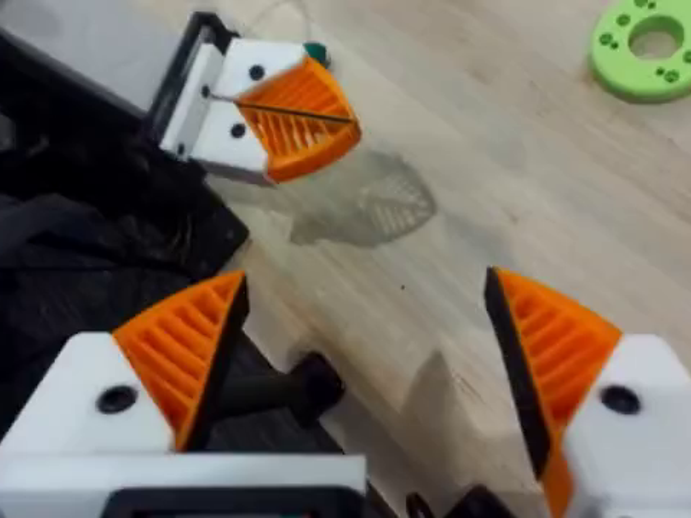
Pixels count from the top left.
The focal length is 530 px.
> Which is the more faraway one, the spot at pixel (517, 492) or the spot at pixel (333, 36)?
the spot at pixel (333, 36)
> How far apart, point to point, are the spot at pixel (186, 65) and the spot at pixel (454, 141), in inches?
9.2 in
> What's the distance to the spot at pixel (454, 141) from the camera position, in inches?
17.9 in
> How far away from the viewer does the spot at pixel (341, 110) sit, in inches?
12.0 in
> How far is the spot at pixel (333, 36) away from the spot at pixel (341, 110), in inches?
10.0 in
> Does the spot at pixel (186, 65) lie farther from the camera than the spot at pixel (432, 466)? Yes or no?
no
